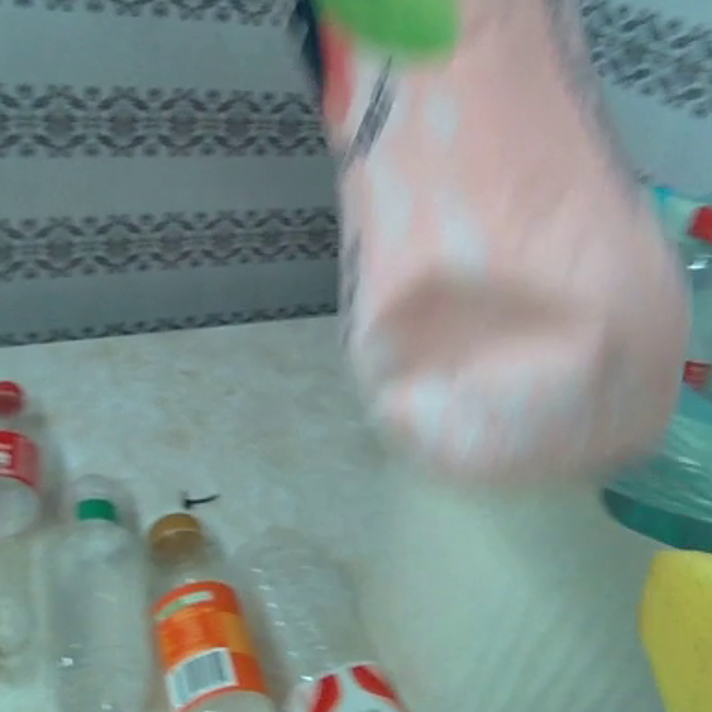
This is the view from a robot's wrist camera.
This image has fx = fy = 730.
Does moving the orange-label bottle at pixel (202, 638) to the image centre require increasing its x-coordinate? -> yes
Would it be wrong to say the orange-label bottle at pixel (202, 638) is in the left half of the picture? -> no
